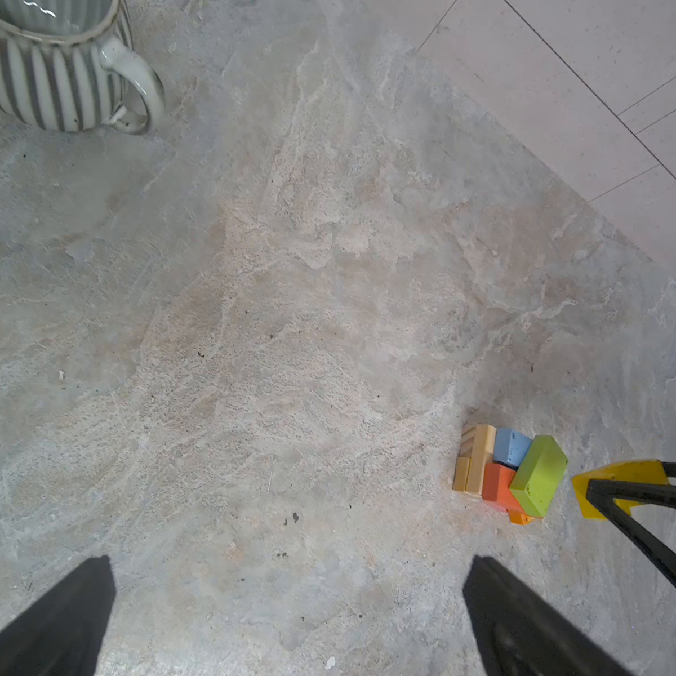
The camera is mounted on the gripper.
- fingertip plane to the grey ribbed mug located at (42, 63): 0.19 m
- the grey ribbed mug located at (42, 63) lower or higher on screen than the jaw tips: higher
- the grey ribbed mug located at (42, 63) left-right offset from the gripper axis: 0.13 m to the left
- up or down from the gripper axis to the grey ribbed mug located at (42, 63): up
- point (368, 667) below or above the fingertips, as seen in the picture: below
